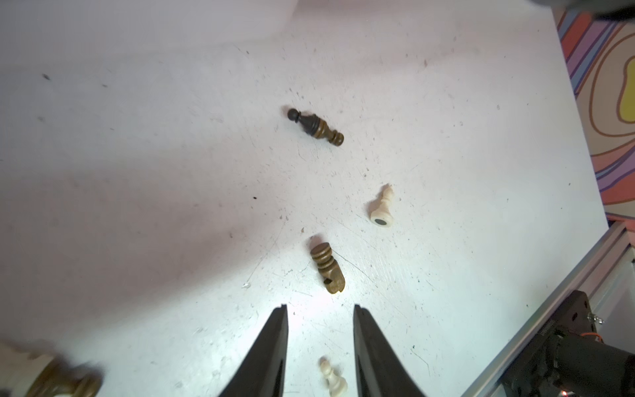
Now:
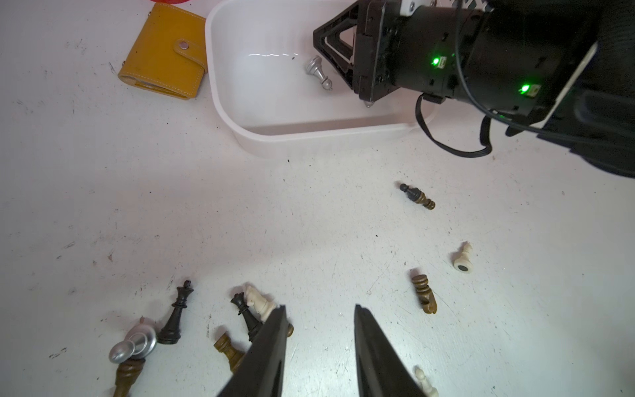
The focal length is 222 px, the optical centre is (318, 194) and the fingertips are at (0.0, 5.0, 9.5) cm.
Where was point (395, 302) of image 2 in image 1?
[289, 287]
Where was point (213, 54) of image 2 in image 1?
out of view
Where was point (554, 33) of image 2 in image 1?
out of view
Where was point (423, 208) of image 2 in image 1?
[328, 144]
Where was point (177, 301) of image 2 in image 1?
out of view
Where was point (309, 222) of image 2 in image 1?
[117, 195]
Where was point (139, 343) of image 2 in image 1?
out of view
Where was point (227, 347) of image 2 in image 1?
out of view
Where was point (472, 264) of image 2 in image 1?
[391, 216]
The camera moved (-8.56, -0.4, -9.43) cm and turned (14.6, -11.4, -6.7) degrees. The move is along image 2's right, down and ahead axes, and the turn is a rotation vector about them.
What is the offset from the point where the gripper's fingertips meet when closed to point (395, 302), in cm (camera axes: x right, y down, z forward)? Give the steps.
Same point in image 1: (289, 287)
Lens distortion: small
With the camera's turn undone = (289, 287) rotated by (-14.6, 11.4, 6.7) degrees = (317, 359)
Parallax in x = 317 - 395 = -78 px
Pixels from centre = 317 - 318 = -1 px
Depth = (focal length * move right - pixels from centre * move ahead) / parallax = (222 * (-8.56) - (-1) * (-9.43)) / (-78) = (-1900.32 - 9.43) / (-78) = -1909.75 / (-78) = 24.5 cm
Right of the camera ≈ 8.5 cm
Down from the camera ≈ 11.1 cm
Offset = (right, down, depth) - fingertips = (8.5, 11.1, 24.5) - (0.0, 5.0, 9.5) = (8.5, 6.1, 15.0) cm
Between the fingers? no
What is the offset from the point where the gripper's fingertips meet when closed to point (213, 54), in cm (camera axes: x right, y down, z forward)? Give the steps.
Same point in image 1: out of view, so can't triangulate
Depth ≈ 21.3 cm
Right of the camera ≈ -10.1 cm
Down from the camera ≈ -12.6 cm
Offset = (right, down, depth) - fingertips = (-10.1, -12.6, 21.3) - (0.0, 5.0, 9.5) = (-10.1, -17.6, 11.8) cm
Between the fingers? no
